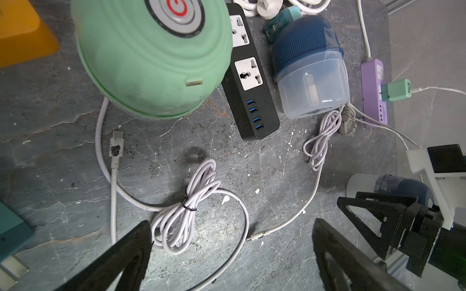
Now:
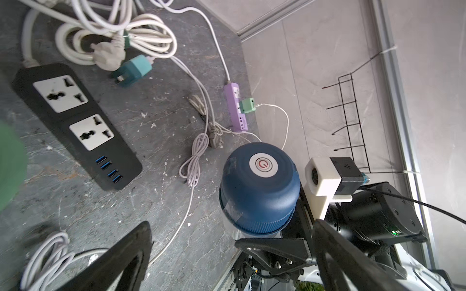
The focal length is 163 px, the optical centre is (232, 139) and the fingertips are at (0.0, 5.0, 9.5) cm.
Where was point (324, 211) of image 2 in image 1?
out of view
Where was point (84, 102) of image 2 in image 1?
[246, 43]
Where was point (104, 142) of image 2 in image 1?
[255, 87]
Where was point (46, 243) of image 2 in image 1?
[205, 162]
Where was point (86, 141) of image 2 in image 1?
[243, 80]
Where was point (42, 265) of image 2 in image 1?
[200, 181]
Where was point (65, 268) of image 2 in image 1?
[209, 195]
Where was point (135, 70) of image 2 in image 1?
[289, 16]
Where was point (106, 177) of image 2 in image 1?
[252, 122]
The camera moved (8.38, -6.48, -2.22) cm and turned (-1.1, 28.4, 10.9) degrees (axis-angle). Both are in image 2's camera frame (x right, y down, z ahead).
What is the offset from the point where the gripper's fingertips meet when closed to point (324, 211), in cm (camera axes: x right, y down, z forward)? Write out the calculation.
In image 1: out of view, so can't triangulate
Estimated depth ≈ 18.6 cm
Right of the camera ≈ 10.5 cm
Down from the camera ≈ 7.7 cm
Offset = (right, down, depth) - fingertips = (10.5, 7.7, 18.6) - (0.0, 5.0, 9.5) = (10.5, 2.7, 9.1) cm
Would the fingertips close on that exact spot? no
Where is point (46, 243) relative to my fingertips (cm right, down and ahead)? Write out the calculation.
In image 1: (205, 162)
Lens distortion: small
Without the rotation = (205, 162) rotated by (1.1, -28.4, -10.9) degrees = (113, 179)
Parallax in x = 113 - 46 = 67 px
Pixels from centre = 113 - 232 = -119 px
Depth = (focal length × move right - pixels from centre × move ahead) / parallax = (163 × 8.38 - (-119) × (-2.22)) / 67 = (1365.94 - 264.18) / 67 = 1101.76 / 67 = 16.4 cm
Right of the camera ≈ -18.7 cm
Down from the camera ≈ 9.8 cm
Offset = (right, down, depth) - fingertips = (-18.7, 9.8, 16.4) - (0.0, 5.0, 9.5) = (-18.7, 4.8, 6.9) cm
Would the fingertips close on that exact spot? no
